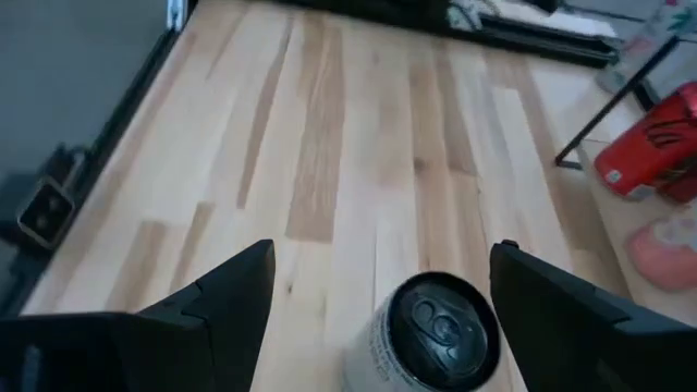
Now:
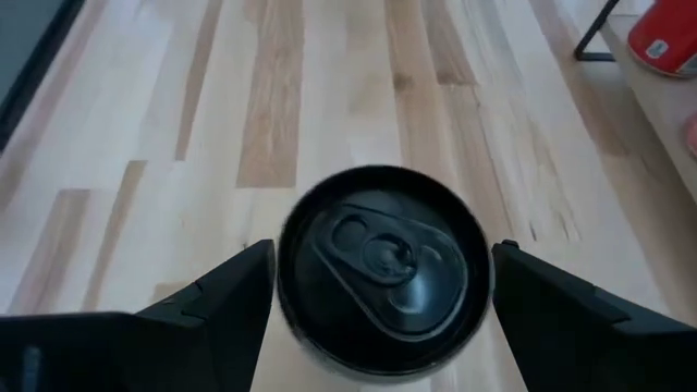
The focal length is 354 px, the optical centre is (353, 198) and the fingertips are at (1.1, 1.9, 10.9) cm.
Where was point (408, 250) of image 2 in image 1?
[457, 327]
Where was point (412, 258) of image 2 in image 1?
[459, 332]
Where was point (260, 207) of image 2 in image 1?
[304, 258]
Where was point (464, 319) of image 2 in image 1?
[479, 371]
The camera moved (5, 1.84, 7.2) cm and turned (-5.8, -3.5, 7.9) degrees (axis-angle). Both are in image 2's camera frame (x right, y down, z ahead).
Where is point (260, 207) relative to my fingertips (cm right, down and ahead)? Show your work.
Same point in image 1: (304, 258)
Lens distortion: small
Without the rotation = (304, 258) rotated by (5.8, 3.5, -7.9) degrees = (332, 226)
Shift in x = 332 - 260 = 72 px
Pixels from centre = 332 - 353 = -21 px
Depth = (focal length * move right - pixels from centre * move ahead) / shift = (354 * 5 - (-21) * 7.2) / 72 = (1770 - (-151.2)) / 72 = 1921.2 / 72 = 26.7 cm
Right of the camera = (x - centre x) * depth / focal length = (260 - 353) * 26.7 / 354 = -7.0 cm
Down from the camera = (y - centre y) * depth / focal length = (207 - 198) * 26.7 / 354 = 0.7 cm
From the fingertips = (right, down, depth) - fingertips = (-7.0, 0.7, 26.7) - (1.1, 1.9, 10.9) = (-8.1, -1.2, 15.8) cm
Between the fingers? no
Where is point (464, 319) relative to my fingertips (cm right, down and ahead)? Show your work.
Same point in image 1: (479, 371)
Lens distortion: small
Without the rotation = (479, 371) rotated by (5.8, 3.5, -7.9) degrees = (518, 313)
Shift in x = 518 - 464 = 54 px
Pixels from centre = 518 - 353 = 165 px
Depth = (focal length * move right - pixels from centre * move ahead) / shift = (354 * 5 - 165 * 7.2) / 54 = (1770 - 1188) / 54 = 582 / 54 = 10.8 cm
Right of the camera = (x - centre x) * depth / focal length = (464 - 353) * 10.8 / 354 = 3.4 cm
Down from the camera = (y - centre y) * depth / focal length = (319 - 198) * 10.8 / 354 = 3.7 cm
From the fingertips = (right, down, depth) - fingertips = (3.4, 3.7, 10.8) - (1.1, 1.9, 10.9) = (2.3, 1.8, -0.1) cm
Between the fingers? maybe
